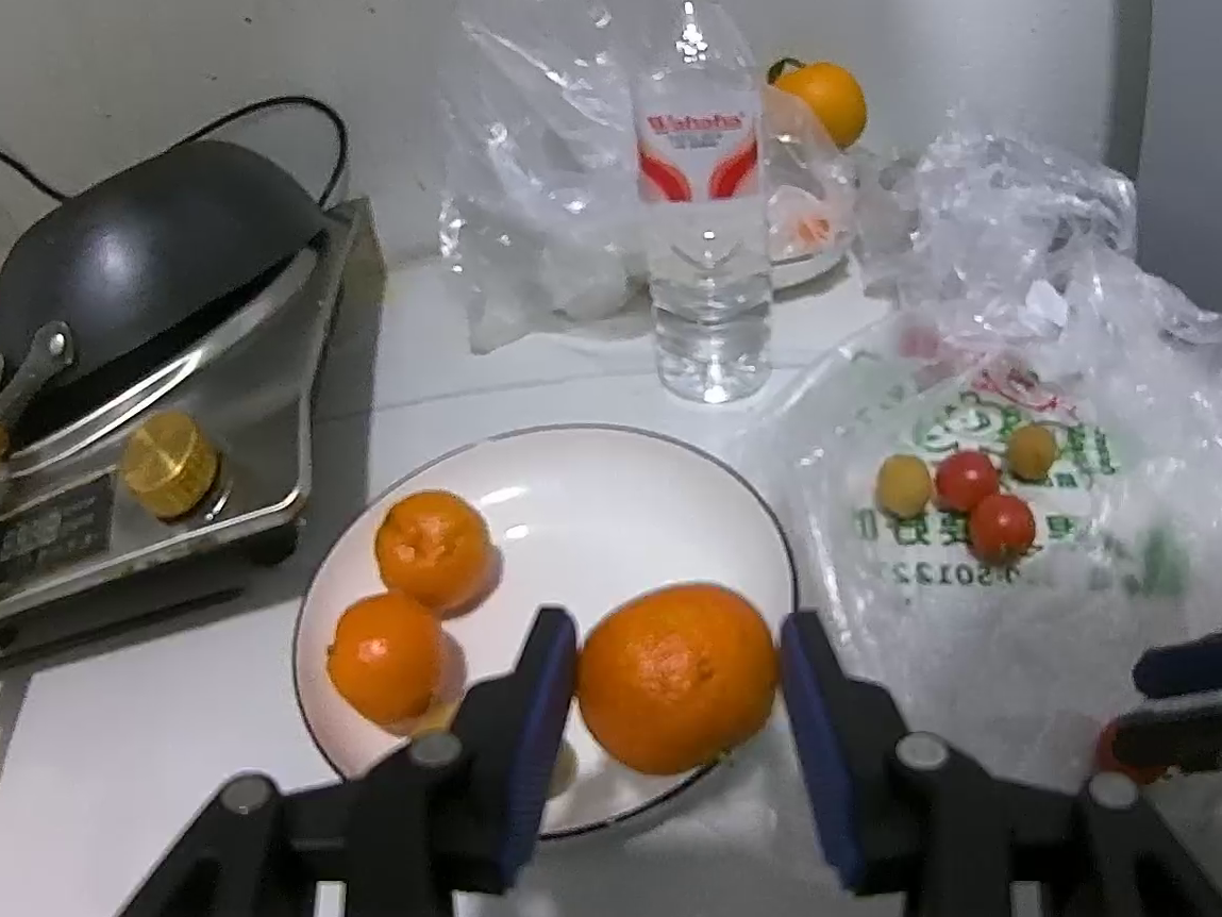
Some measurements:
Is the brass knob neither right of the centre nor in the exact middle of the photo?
Yes
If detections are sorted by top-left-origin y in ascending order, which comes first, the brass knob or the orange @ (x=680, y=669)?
The brass knob
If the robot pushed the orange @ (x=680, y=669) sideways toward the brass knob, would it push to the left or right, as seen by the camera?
Left
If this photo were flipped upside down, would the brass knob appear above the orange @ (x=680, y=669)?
No
